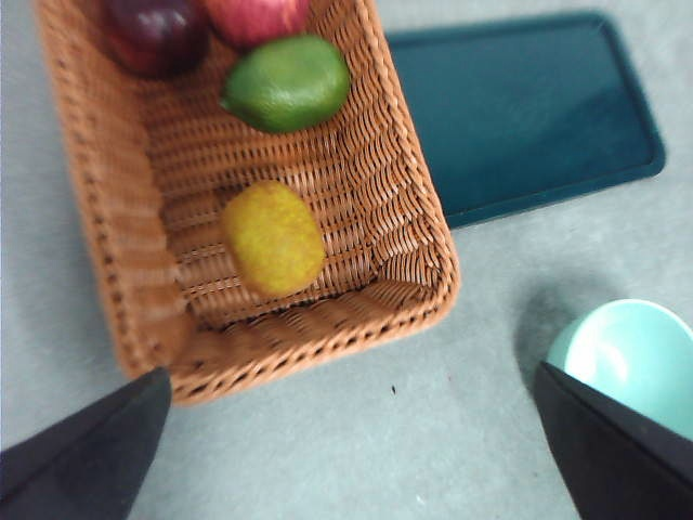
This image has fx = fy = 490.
Which side of the photo, bottom or top, should a crop start from so that the golden oval fruit disappears before the dark purple fruit at (155,30)?
=> bottom
If the gripper ignored the item closer to the image's top edge, which of the green fruit at (289,82) or the golden oval fruit would it pick?
=> the golden oval fruit
If the image were flipped horizontally, which would be further left, the dark purple fruit at (155,30) or the green fruit at (289,82)?
=> the green fruit
Which object has less sideways clearance from the picture's right border, the golden oval fruit or the dark purple fruit at (155,30)?
=> the golden oval fruit
From the wrist camera's view, which side of the green fruit at (289,82) faces away from the gripper: left or right?
=> left
